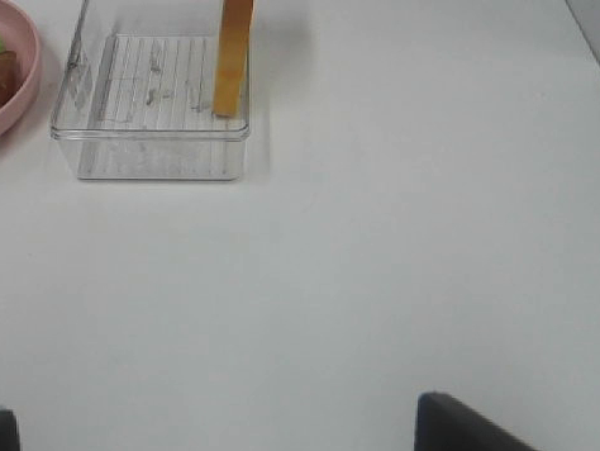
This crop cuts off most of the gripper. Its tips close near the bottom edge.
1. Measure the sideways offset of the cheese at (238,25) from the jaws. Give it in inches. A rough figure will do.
1 in to the right
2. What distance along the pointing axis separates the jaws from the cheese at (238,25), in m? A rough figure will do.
0.35 m
